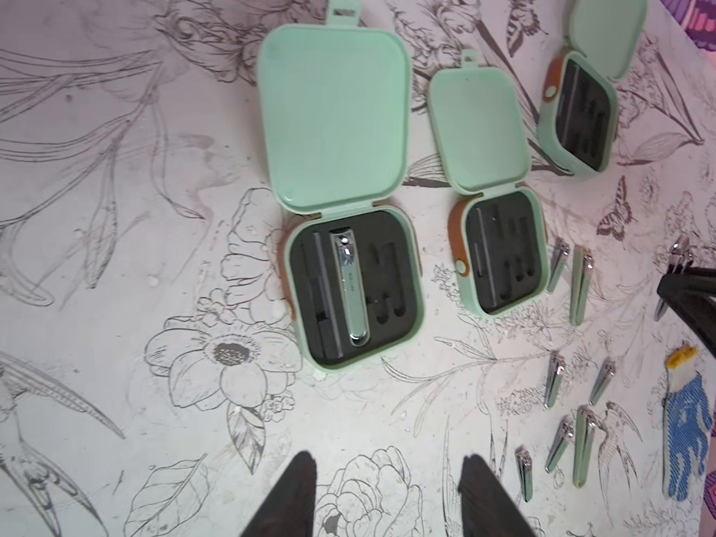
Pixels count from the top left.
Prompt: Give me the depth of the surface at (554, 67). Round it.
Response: ~38 centimeters.

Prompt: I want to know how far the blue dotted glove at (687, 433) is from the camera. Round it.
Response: ~51 centimeters.

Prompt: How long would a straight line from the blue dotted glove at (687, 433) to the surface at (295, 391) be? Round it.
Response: ~61 centimeters.

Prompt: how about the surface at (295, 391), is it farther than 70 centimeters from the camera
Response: No.

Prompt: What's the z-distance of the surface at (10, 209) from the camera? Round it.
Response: ~22 centimeters.

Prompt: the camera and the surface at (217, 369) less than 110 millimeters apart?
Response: No.

